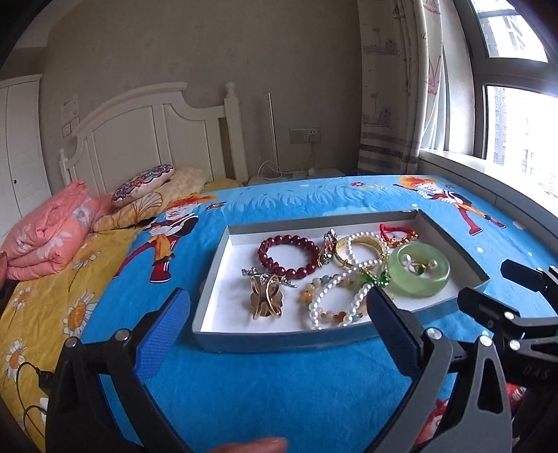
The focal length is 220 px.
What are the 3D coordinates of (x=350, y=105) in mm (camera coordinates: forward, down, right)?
(1052, -718, 417)

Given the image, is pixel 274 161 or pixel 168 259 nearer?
pixel 168 259

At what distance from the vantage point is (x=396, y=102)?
72.7 cm

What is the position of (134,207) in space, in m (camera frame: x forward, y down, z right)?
(0.813, -0.098, -0.651)

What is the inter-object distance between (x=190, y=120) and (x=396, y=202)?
44.17 inches

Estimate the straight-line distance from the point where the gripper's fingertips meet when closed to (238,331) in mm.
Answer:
80

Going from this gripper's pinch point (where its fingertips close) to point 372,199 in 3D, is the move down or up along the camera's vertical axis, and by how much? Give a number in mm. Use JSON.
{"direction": "up", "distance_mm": 95}

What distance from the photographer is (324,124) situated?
1107 millimetres

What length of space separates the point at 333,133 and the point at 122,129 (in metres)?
1.323

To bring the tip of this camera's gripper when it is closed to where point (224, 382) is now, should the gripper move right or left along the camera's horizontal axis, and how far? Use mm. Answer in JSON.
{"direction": "left", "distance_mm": 42}

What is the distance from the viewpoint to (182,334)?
17.5cm

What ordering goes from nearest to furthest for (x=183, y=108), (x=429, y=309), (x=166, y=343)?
(x=166, y=343) < (x=429, y=309) < (x=183, y=108)

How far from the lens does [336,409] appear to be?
0.107m

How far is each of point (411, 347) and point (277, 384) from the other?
113 millimetres

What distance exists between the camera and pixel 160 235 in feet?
1.155

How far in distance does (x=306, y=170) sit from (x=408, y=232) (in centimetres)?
95.9

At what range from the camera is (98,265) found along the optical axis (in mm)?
550

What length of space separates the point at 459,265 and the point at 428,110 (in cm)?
69.4

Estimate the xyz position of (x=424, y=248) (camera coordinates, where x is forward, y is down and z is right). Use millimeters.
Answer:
(221, 24, 180)

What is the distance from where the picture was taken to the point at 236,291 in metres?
0.220

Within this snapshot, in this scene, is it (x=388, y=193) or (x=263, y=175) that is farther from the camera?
(x=263, y=175)

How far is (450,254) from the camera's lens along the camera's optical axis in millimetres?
208

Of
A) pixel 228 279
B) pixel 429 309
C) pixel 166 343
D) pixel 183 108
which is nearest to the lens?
pixel 166 343

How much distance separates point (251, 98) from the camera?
102.3 centimetres

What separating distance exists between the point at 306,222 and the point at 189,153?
42.63 inches

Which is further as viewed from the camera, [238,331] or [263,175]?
[263,175]

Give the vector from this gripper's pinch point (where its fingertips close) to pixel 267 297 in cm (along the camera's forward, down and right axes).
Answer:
(6.0, 2.7, -1.0)
